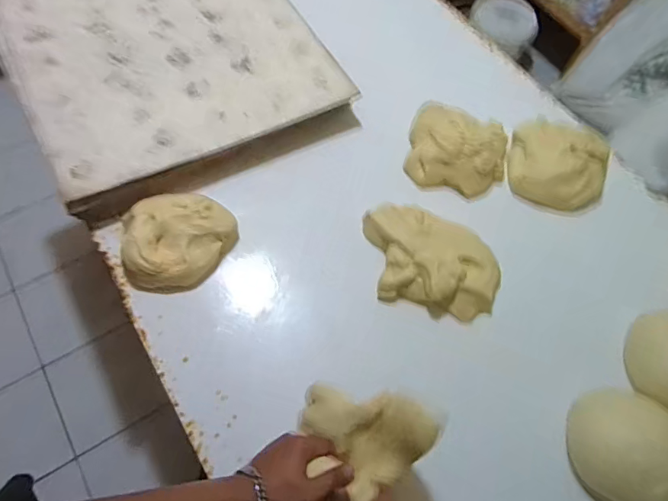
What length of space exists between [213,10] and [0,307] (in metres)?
1.283

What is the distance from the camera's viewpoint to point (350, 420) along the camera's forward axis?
2.027ft

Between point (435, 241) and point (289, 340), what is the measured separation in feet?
0.980

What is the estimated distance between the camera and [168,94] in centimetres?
93.2

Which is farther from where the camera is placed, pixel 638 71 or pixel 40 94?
pixel 638 71

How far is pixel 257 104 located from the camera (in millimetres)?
939

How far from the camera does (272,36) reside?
3.387 feet

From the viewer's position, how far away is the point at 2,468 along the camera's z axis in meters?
1.435

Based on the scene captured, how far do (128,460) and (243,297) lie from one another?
41.34 inches

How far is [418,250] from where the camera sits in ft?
2.705

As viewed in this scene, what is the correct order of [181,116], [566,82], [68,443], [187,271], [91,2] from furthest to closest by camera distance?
[566,82]
[68,443]
[91,2]
[181,116]
[187,271]

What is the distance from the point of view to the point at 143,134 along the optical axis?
0.885 m

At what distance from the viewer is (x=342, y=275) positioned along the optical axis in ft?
2.790

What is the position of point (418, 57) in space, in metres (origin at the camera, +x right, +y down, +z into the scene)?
(0.202, -0.467, 1.160)

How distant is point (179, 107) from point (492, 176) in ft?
2.087

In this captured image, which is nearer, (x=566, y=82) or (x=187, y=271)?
(x=187, y=271)

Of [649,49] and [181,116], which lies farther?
[649,49]

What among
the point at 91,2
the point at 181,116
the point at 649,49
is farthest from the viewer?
the point at 649,49

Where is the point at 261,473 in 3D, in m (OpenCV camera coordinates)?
(-0.083, 0.252, 0.554)

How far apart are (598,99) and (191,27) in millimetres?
1826

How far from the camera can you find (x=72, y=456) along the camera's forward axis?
1475 mm

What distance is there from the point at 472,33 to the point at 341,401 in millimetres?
968

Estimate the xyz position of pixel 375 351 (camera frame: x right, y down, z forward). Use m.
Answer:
(0.069, 0.170, 0.829)
